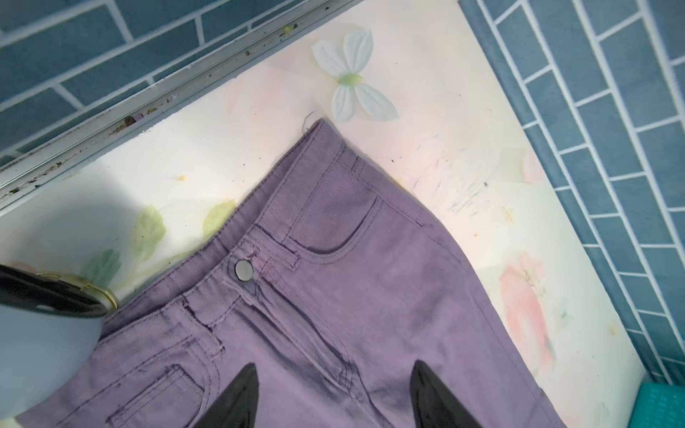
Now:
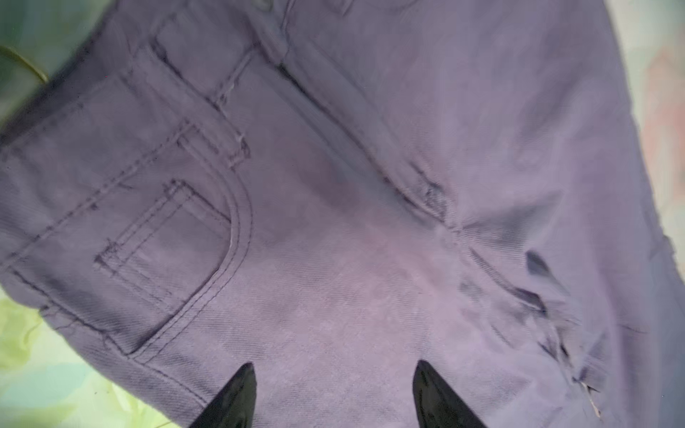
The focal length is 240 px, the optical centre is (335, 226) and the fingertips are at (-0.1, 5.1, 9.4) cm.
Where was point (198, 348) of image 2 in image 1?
out of view
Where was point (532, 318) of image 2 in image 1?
out of view
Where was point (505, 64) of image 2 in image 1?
[398, 284]
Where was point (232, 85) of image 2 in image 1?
[222, 319]
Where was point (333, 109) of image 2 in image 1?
[282, 325]
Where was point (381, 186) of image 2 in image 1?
[308, 369]
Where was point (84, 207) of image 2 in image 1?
[113, 385]
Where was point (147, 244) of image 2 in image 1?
[143, 409]
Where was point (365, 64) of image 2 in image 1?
[305, 293]
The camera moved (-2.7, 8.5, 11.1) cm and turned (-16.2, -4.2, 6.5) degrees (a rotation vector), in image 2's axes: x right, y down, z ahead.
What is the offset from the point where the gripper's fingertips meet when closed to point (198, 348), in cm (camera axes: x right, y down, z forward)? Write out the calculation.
In image 1: out of view, so can't triangulate
Depth: about 14.7 cm
Right of the camera: about -8.4 cm
Down from the camera: about 6.9 cm
Offset = (right, down, depth) - fingertips = (-8.4, 6.9, 14.7) - (-0.1, 5.1, 9.4) = (-8.3, 1.8, 5.3) cm
Would the fingertips close on that exact spot? no
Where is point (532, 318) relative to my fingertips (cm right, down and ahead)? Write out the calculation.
In image 1: out of view, so can't triangulate
Depth: about 22.6 cm
Right of the camera: about 18.6 cm
Down from the camera: about 8.0 cm
Offset = (right, down, depth) - fingertips = (18.6, 8.0, 22.6) - (-0.1, 5.1, 9.4) = (18.7, 2.9, 13.2) cm
Would the fingertips close on that exact spot? no
